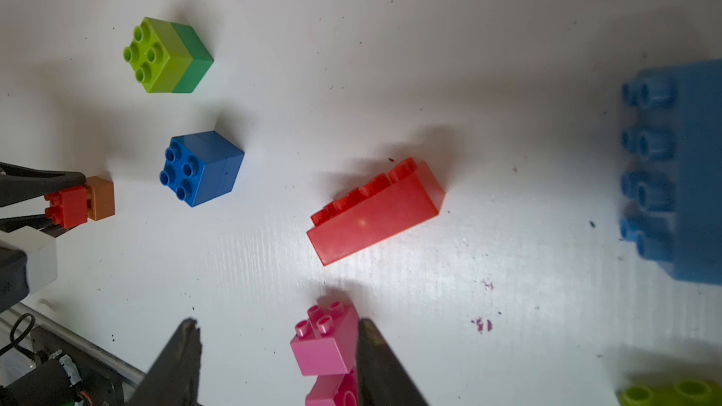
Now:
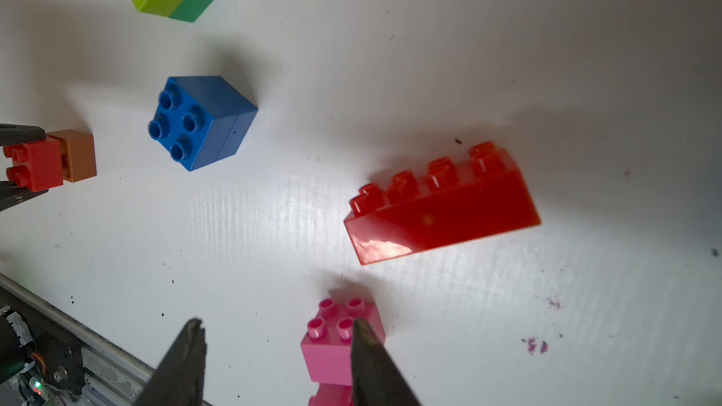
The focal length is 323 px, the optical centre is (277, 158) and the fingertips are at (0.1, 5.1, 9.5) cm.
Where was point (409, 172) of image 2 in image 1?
[357, 189]
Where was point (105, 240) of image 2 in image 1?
[135, 278]
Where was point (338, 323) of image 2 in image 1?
[318, 321]
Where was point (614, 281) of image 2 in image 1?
[527, 259]
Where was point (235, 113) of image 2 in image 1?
[224, 158]
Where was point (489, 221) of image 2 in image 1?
[406, 216]
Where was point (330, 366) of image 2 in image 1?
[314, 358]
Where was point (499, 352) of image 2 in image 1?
[456, 336]
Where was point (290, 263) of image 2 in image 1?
[283, 278]
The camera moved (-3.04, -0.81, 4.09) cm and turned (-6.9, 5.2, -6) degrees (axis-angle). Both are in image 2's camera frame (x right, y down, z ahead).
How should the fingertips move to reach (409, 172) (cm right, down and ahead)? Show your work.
Match in image 1: (357, 189)
Lens distortion: small
With the camera's turn undone = (357, 189) rotated by (6.9, -5.2, 6) degrees = (325, 156)
Shift in x = 325 - 409 = -84 px
Pixels from centre = 325 - 277 = 48 px
Depth = (focal length · move right - pixels from centre · move ahead) / shift = (323 · (-3.04) - 48 · 4.09) / (-84) = (-981.92 - 196.32) / (-84) = -1178.24 / (-84) = 14.0 cm
Right of the camera = (x - centre x) · depth / focal length = (409 - 277) · 14.0 / 323 = 5.7 cm
Down from the camera = (y - centre y) · depth / focal length = (172 - 158) · 14.0 / 323 = 0.6 cm
From the fingertips = (right, down, depth) - fingertips = (5.7, 0.6, 14.0) - (0.1, 5.1, 9.5) = (5.6, -4.5, 4.5) cm
Between the fingers? no
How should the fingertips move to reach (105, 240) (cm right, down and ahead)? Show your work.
Match in image 1: (135, 278)
Lens distortion: small, but non-square pixels can throw off triangulation
Estimated depth ≈ 25.9 cm
Right of the camera ≈ -13.8 cm
Down from the camera ≈ 6.2 cm
From the fingertips = (right, down, depth) - fingertips = (-13.8, 6.2, 25.9) - (0.1, 5.1, 9.5) = (-13.9, 1.1, 16.4) cm
Between the fingers? no
